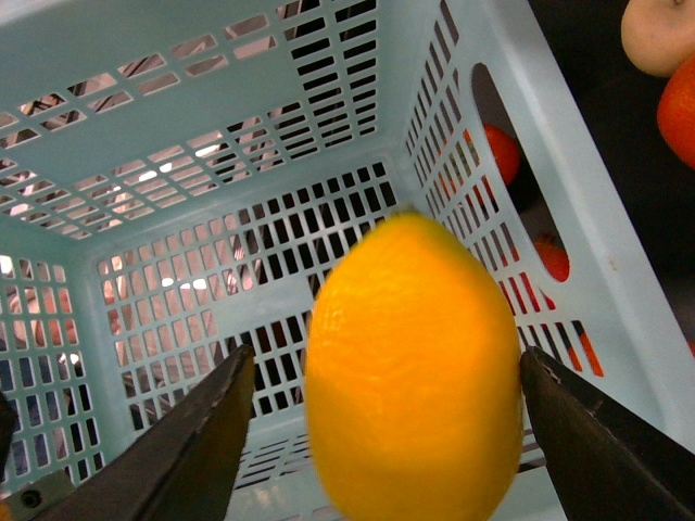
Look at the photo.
1. Distance of the pale blue basket seen at (163, 163) from the lens, in inches?
12.4
2. Camera-to-bright yellow lemon seen at (413, 369) range, in inches?
3.5
3. What distance is the point at (86, 421) from the camera at, in inches?
13.5
4. Which sits closer to the camera, the point at (464, 414) or the point at (245, 223), in this frame?
point at (464, 414)
5. Estimate the camera's range to the point at (627, 30). (Unit: inches)
13.9
6. If I'm looking through this camera, how far away is the point at (604, 301), in inches?
6.6
7. what depth is the point at (260, 455) at
(Unit: inches)
12.7
8. Tell me how far into the scene the point at (453, 455) sits, measured from the camera. (Unit: inches)
3.4
